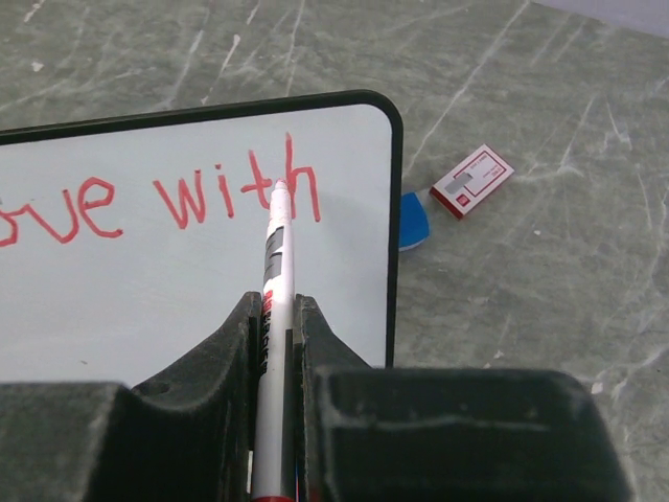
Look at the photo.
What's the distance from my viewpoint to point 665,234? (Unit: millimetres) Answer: 421
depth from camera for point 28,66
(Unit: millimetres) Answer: 437
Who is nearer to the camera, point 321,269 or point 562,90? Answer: point 321,269
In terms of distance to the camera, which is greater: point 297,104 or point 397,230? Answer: point 397,230
